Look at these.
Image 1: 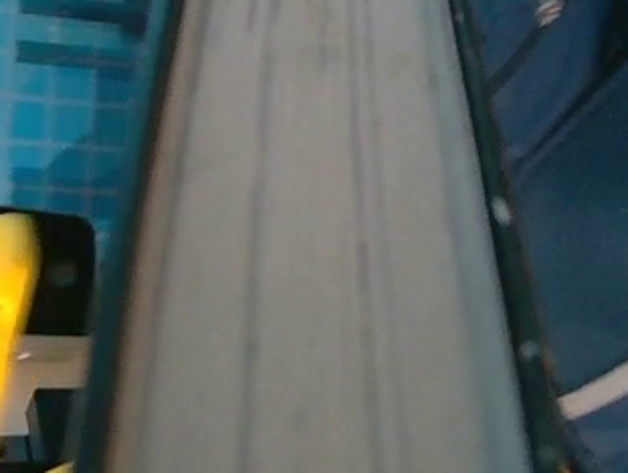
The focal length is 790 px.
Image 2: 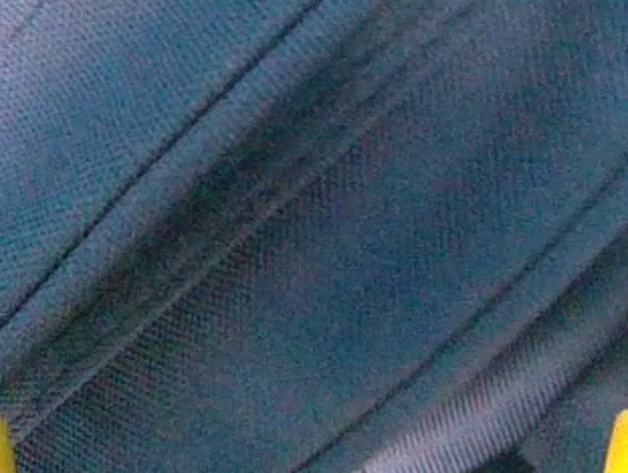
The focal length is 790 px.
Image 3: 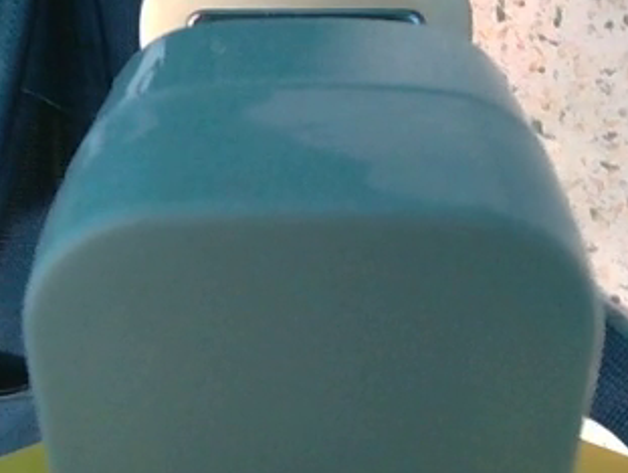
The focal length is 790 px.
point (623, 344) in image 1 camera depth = 31.3 cm
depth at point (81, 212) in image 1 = 65.9 cm
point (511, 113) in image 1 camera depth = 38.2 cm
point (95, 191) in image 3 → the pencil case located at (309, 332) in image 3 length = 1.7 cm
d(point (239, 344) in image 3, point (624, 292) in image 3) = 16.8 cm
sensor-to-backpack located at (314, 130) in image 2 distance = 9.9 cm
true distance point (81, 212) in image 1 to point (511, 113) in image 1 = 40.3 cm
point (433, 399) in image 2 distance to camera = 10.8 cm
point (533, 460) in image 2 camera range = 11.8 cm
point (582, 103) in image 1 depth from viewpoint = 32.9 cm
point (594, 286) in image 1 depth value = 32.9 cm
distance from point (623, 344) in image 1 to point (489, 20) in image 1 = 18.3 cm
